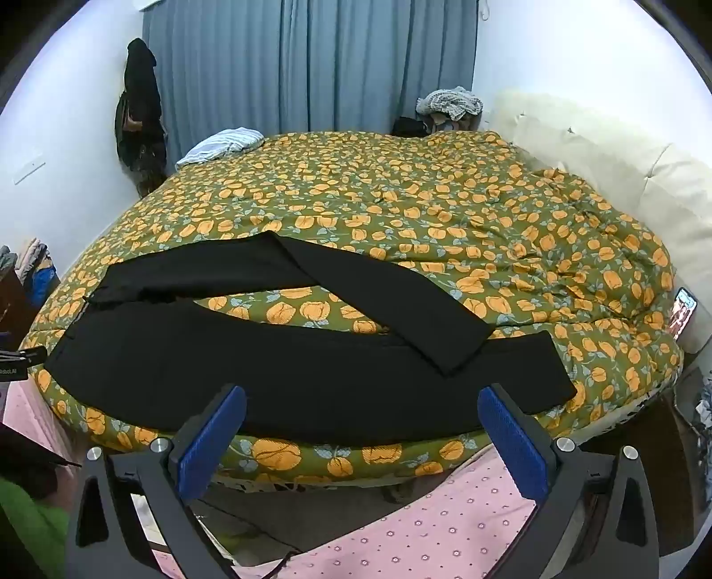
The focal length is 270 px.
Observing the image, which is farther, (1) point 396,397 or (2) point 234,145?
(2) point 234,145

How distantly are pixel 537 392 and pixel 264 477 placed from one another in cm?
37.6

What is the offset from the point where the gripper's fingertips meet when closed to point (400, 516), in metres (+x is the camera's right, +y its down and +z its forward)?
(0.036, 0.158, 0.068)

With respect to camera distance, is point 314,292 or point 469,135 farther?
point 469,135

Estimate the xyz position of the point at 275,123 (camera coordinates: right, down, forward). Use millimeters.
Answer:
(-777, -1675, 2027)

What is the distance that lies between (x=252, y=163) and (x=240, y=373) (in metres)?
1.11

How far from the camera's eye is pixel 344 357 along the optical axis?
360 millimetres

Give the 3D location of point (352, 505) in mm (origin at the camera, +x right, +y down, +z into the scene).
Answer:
(-20, 528, 588)

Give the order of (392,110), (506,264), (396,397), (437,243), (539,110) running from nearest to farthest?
(396,397), (506,264), (437,243), (539,110), (392,110)

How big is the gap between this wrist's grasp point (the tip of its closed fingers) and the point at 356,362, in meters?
0.23

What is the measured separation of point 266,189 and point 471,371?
2.660 ft

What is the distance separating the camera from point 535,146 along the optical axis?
91.7 centimetres

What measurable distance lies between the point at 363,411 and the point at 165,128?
10.288ft

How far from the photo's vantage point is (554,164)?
0.81 metres

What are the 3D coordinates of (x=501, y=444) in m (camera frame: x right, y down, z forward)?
(0.054, 0.053, 0.085)

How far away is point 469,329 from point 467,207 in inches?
20.96

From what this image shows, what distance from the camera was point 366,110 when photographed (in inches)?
75.79

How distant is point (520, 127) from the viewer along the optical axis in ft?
3.30

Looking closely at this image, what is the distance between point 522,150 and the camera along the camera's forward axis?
1.01m

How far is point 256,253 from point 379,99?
83.51 inches

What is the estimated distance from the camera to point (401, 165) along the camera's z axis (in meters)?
1.03

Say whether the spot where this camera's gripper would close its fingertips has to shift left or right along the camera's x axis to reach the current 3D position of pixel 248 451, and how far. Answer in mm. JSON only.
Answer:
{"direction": "left", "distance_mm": 129}

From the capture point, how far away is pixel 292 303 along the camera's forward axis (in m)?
0.43

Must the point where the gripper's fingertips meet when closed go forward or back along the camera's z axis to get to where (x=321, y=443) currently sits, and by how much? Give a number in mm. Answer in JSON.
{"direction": "forward", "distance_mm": 153}

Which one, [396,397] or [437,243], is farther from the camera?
[437,243]

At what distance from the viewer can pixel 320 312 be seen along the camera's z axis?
0.42m

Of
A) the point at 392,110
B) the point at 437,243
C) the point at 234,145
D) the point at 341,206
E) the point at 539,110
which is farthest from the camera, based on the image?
the point at 392,110
